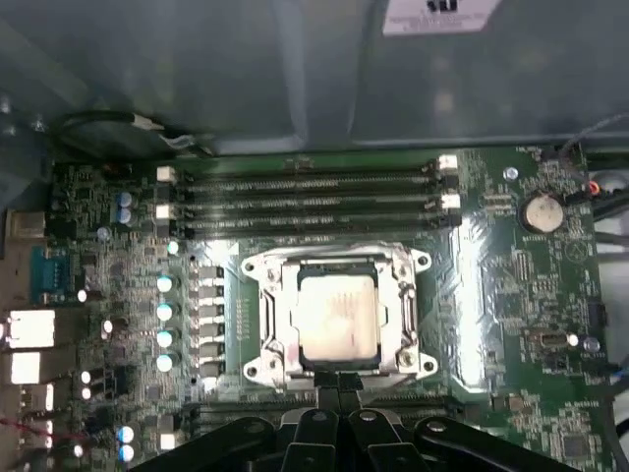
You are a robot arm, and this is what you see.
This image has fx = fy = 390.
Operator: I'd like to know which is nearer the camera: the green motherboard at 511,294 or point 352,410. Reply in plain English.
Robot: Of the green motherboard at 511,294 and point 352,410, nearest the camera position is point 352,410.
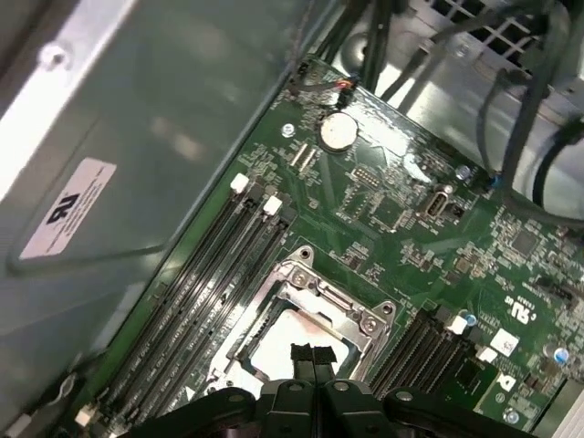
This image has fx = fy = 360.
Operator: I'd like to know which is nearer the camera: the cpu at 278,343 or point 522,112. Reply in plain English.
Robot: Of the cpu at 278,343 and point 522,112, nearest the camera position is point 522,112.
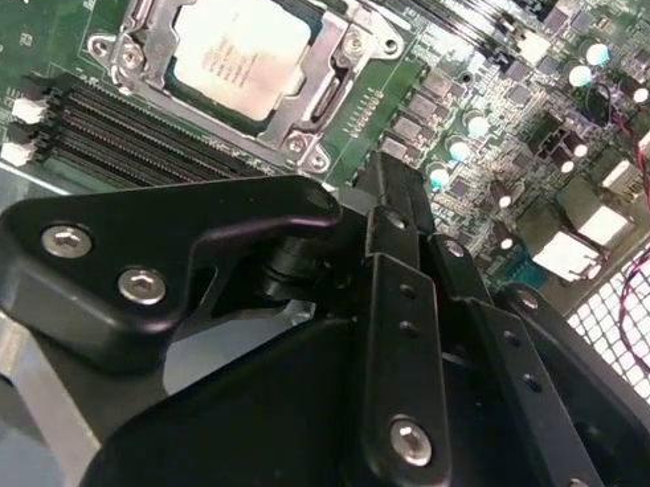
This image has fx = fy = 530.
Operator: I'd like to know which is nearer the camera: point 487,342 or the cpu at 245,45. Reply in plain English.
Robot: Of point 487,342 and the cpu at 245,45, nearest the camera position is point 487,342.
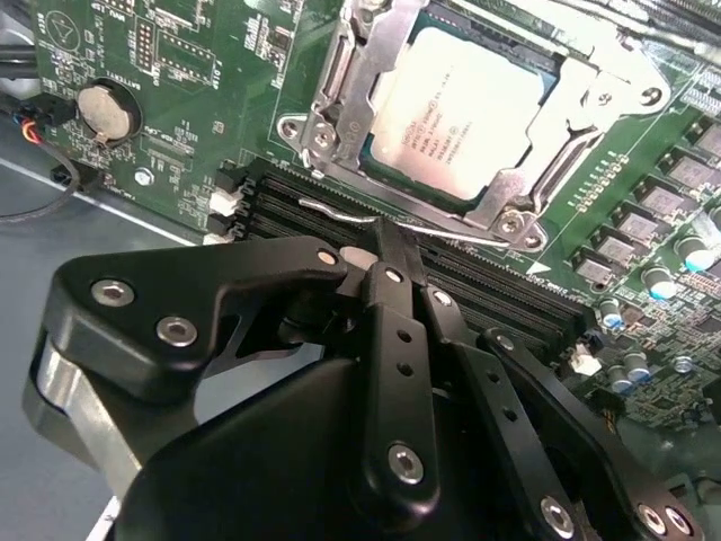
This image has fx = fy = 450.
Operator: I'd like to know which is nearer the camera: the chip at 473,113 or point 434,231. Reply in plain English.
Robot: Of the chip at 473,113 and point 434,231, nearest the camera position is the chip at 473,113.
